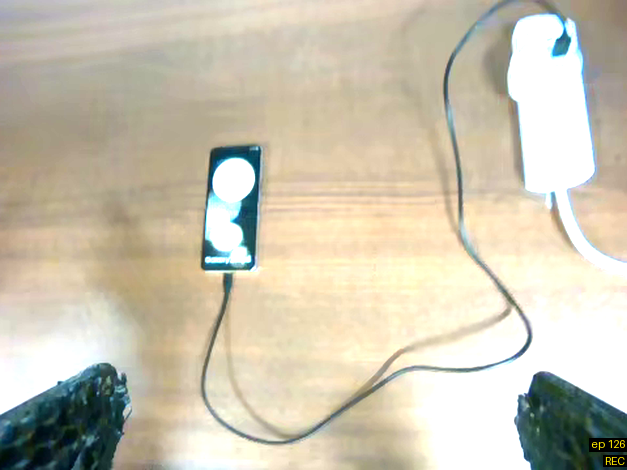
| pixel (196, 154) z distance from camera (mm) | 578 |
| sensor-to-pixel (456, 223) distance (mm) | 484 |
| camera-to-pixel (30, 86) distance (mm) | 672 |
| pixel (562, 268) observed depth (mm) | 449 |
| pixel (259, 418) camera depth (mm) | 480 |
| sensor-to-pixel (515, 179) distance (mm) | 482 |
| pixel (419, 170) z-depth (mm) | 508 |
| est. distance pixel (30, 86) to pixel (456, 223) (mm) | 673 |
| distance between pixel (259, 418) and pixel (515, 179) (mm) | 401 |
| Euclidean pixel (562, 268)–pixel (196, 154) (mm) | 470 |
